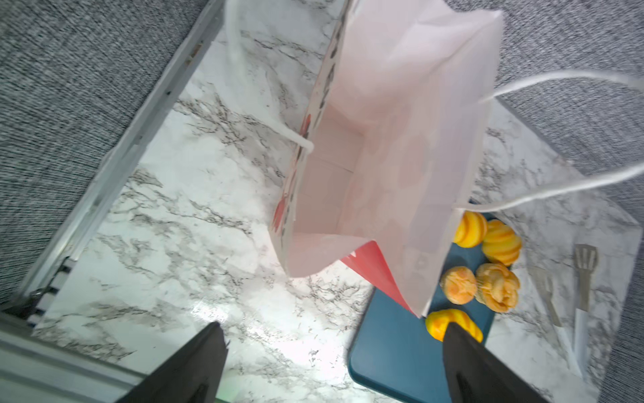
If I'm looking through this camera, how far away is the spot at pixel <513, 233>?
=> 42.7 cm
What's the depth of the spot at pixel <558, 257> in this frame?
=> 52.4 cm
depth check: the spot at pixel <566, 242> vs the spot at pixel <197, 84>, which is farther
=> the spot at pixel <566, 242>
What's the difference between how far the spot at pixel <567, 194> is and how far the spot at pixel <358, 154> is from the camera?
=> 13.9 cm
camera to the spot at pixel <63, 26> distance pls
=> 22.5 cm
